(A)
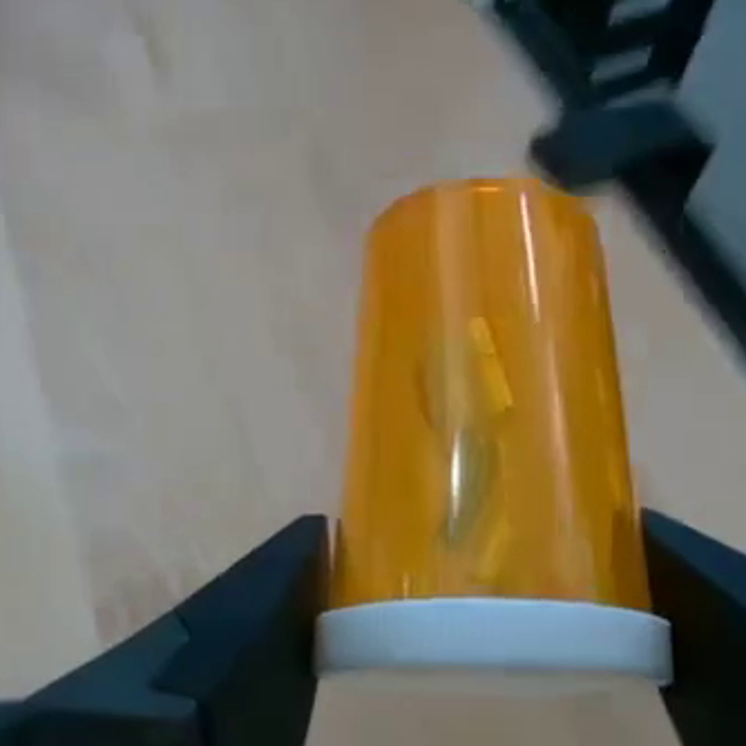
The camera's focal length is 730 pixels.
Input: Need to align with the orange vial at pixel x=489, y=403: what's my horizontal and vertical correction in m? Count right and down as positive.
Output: [0.000, -0.026]
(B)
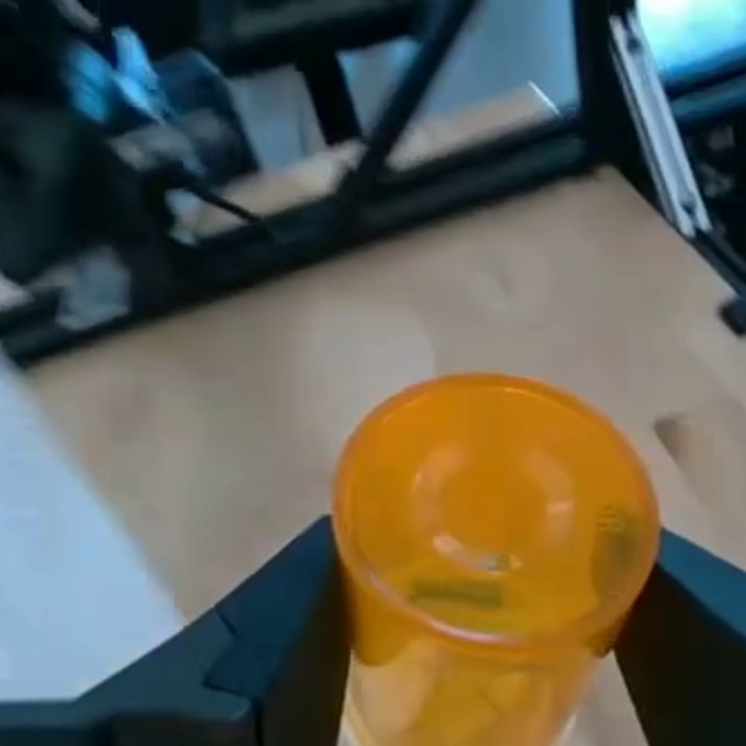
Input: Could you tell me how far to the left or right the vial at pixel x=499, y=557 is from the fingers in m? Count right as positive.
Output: 0.002
